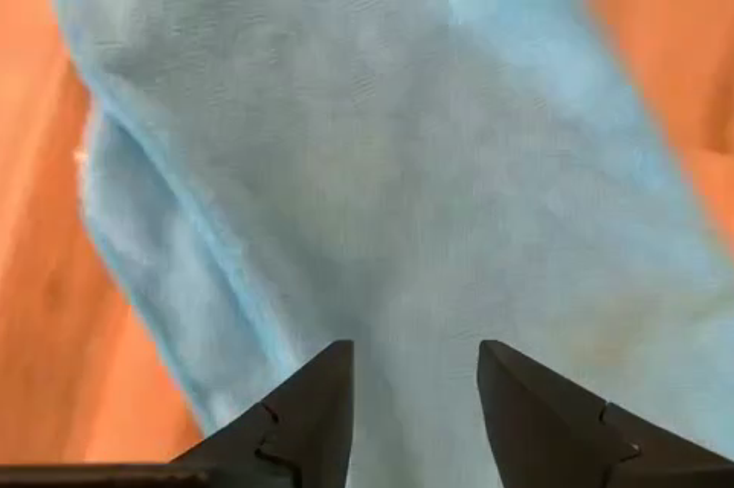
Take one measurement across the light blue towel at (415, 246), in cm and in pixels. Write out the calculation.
Real size: about 21.1 cm
Endpoints: (180, 384), (642, 113)
Size in pixels = sqrt((642 - 180)^2 + (384 - 113)^2) = 536 px
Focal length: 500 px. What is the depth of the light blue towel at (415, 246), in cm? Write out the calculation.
Depth = focal length * real size / size in pixels = 500 * 21.1 / 536 = 19.7 cm
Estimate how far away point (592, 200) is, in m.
0.20
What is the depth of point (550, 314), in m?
0.19
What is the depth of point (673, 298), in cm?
19.8
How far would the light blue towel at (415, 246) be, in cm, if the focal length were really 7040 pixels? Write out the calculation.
Depth = focal length * real size / size in pixels = 7040 * 21.1 / 536 = 277.1 cm
